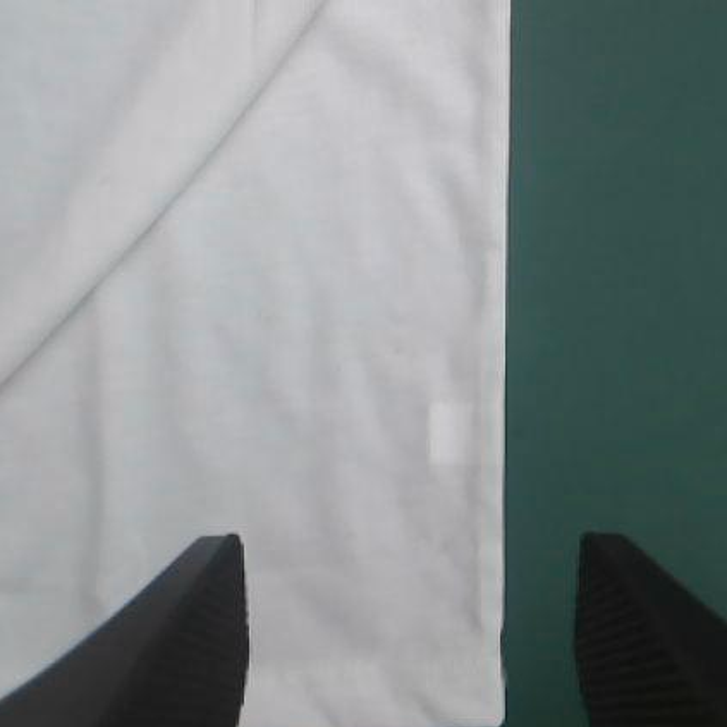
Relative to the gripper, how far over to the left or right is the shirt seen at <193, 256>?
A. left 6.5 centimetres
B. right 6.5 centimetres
A.

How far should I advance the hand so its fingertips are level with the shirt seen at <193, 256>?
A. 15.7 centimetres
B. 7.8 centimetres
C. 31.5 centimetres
A.

